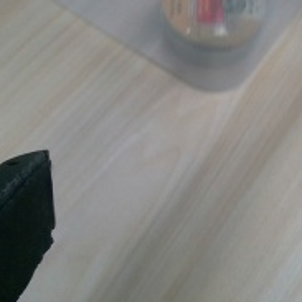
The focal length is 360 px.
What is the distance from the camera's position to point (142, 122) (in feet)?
0.757

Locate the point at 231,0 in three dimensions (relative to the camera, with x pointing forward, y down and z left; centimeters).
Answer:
(16.4, -7.0, -3.8)

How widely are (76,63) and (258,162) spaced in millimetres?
139

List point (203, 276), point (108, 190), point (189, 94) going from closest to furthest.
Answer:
point (203, 276) < point (108, 190) < point (189, 94)

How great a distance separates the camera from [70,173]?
0.722 ft

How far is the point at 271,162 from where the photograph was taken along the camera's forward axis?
0.710 feet

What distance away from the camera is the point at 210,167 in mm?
217

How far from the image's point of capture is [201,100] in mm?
235

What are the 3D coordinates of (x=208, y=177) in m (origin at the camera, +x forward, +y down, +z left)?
(0.215, 0.016, -0.035)

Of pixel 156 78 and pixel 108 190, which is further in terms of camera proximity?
pixel 156 78

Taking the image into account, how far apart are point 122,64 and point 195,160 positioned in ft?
0.280

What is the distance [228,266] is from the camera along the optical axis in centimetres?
19.5

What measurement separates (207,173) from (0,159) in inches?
5.05

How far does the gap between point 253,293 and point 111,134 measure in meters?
0.124

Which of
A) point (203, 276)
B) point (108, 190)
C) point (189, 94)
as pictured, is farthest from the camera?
point (189, 94)

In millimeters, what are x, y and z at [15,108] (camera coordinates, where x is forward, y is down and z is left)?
(240, -28, 89)

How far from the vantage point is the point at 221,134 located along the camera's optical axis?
0.738 ft

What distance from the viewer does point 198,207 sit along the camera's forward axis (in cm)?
20.8

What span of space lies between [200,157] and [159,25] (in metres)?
0.085

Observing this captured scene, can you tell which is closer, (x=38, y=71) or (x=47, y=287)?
(x=47, y=287)

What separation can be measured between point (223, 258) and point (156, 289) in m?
0.041

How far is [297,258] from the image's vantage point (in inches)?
7.67

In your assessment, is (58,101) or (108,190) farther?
(58,101)
